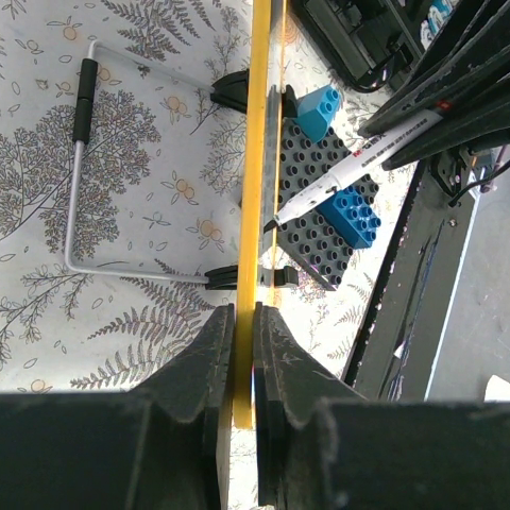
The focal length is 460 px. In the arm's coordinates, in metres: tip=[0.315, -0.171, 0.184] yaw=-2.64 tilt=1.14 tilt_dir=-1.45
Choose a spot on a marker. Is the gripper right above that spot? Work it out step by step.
Marker: at (377, 151)
Going straight down, the gripper lands at: (80, 318)
Error right in the image: about 0.051 m
Error up in the image: about 0.064 m
Image right, in the arm's axes = (cos(yaw), sin(yaw)) = (cos(-2.64), sin(-2.64)) = (-0.877, -0.481)
Image up, in the arm's axes = (-sin(yaw), cos(yaw)) = (0.481, -0.877)
Move = error right * image right + error up * image up = 0.051 * (-0.877, -0.481) + 0.064 * (0.481, -0.877) = (-0.014, -0.081) m
New position = tip + move = (0.315, -0.171) + (-0.014, -0.081) = (0.301, -0.252) m
Distance to move = sqrt((-0.014)^2 + (-0.081)^2) = 0.082 m
Lined up (within 0.02 m)? 0.082 >= 0.02, so no
